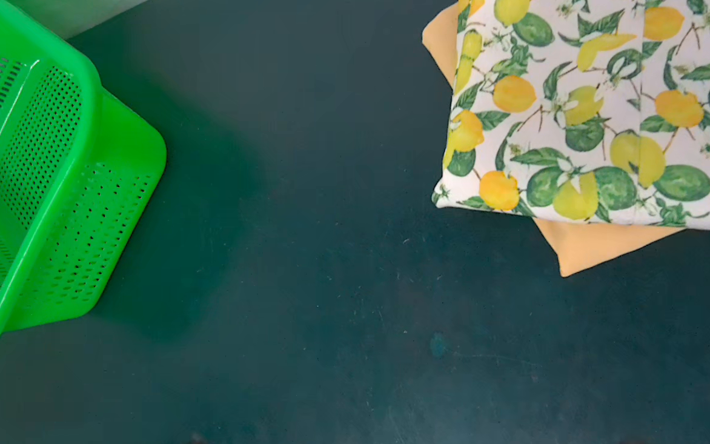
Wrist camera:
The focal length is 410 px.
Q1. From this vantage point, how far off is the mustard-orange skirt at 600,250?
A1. 222mm

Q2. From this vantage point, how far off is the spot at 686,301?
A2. 210mm

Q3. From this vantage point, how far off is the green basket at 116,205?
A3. 411mm

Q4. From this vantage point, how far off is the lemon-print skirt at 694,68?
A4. 198mm

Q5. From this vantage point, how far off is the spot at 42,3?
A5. 532mm

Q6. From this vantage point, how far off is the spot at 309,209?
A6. 349mm

